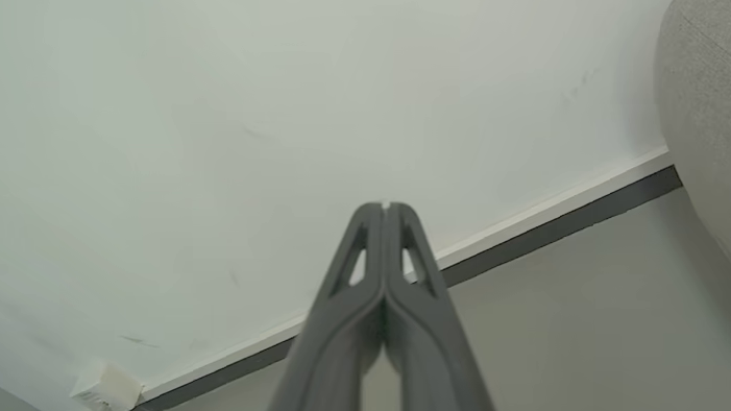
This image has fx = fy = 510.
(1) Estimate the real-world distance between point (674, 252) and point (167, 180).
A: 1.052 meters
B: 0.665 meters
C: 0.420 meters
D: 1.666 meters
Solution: B
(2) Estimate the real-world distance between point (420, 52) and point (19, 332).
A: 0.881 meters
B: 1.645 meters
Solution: A
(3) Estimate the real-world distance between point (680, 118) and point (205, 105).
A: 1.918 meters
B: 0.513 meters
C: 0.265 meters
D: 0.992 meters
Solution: B
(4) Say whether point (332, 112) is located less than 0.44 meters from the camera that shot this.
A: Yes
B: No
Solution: B
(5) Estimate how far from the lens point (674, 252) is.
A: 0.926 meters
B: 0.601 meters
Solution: B
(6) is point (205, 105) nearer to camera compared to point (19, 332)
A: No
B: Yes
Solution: B
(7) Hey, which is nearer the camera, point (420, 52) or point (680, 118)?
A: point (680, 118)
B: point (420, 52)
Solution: A
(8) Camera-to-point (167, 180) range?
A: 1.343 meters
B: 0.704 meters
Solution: B
